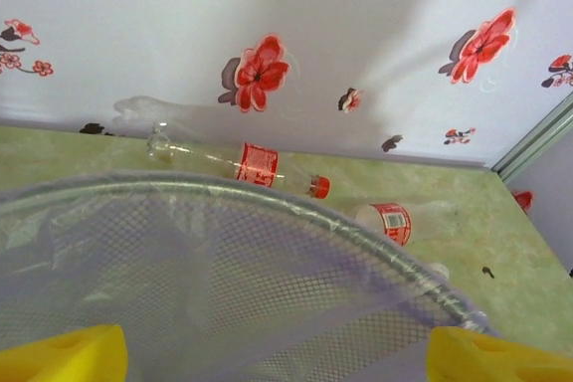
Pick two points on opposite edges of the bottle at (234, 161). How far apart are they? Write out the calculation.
Actual span ≈ 25.0 cm
Opposite edges: (148, 141), (330, 184)
Span in pixels = √((330 − 148)² + (184 − 141)²) = 187 px
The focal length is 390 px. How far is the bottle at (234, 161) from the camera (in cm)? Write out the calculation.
Depth = focal length × actual span ÷ span in pixels = 390 × 25.0 ÷ 187 = 52.1 cm
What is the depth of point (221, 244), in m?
0.165
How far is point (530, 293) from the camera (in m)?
0.600
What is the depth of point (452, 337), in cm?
8.2
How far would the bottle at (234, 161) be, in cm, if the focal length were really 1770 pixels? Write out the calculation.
Depth = focal length × actual span ÷ span in pixels = 1770 × 25.0 ÷ 187 = 236.6 cm
